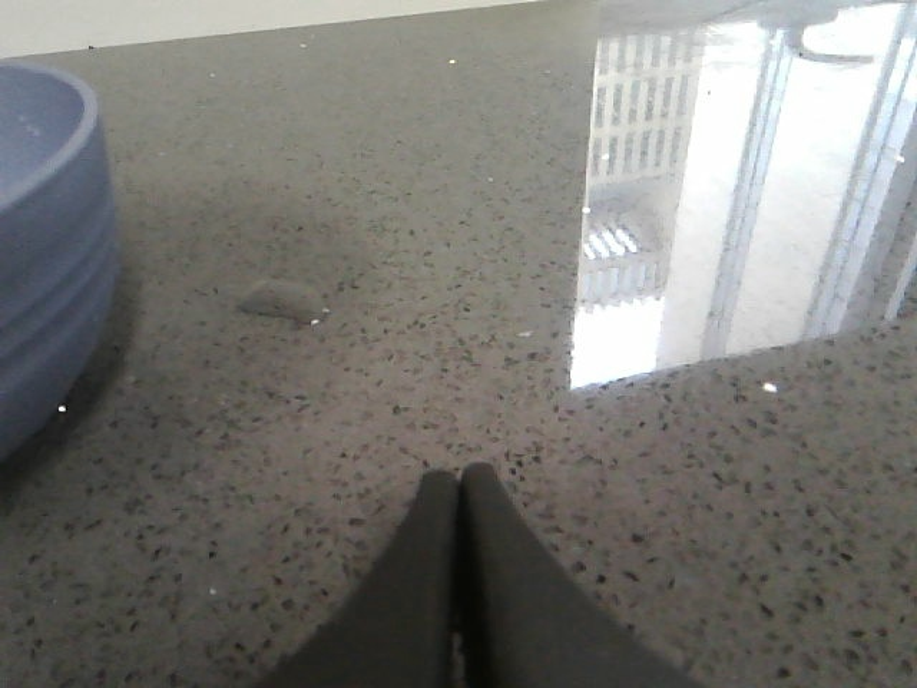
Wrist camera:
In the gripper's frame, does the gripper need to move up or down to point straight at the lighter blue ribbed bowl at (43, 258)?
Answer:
up
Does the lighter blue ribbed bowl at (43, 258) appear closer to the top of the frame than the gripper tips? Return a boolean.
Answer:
True
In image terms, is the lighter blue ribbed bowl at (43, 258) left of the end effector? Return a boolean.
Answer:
True
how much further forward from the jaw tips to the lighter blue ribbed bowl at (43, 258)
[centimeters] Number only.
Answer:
3.4
